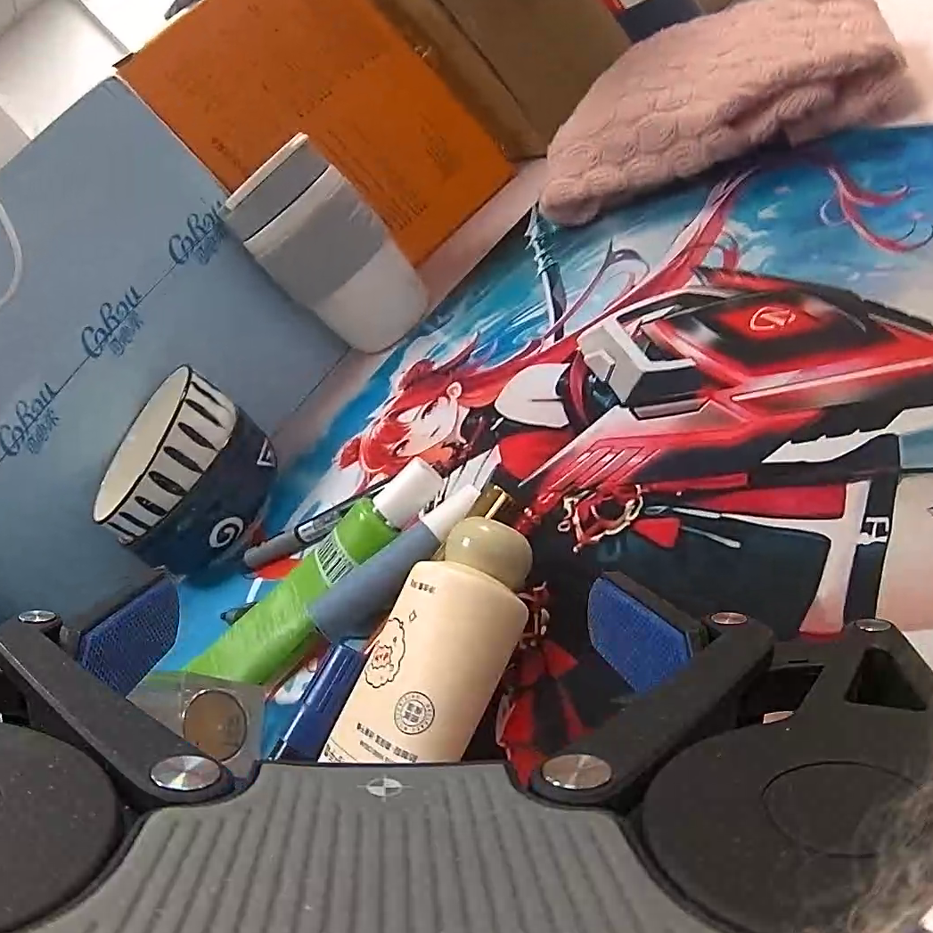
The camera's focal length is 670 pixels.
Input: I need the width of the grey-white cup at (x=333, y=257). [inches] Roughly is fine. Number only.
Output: 3
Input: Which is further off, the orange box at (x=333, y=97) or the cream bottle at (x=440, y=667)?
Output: orange box
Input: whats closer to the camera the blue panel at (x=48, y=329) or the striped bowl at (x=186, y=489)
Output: striped bowl
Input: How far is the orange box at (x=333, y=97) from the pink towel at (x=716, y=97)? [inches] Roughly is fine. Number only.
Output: 12
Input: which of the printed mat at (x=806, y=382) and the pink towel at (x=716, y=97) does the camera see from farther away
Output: pink towel
